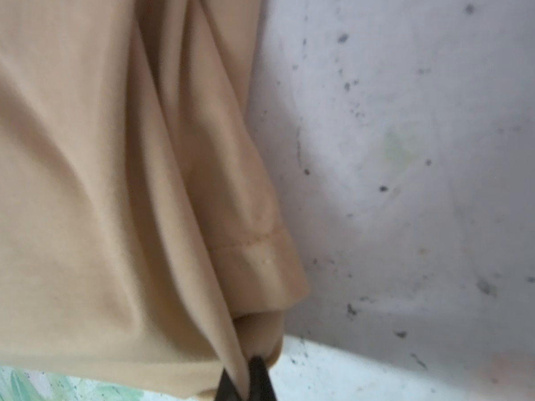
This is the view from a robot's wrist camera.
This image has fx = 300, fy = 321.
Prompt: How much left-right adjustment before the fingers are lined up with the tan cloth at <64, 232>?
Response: Left by 54 mm.

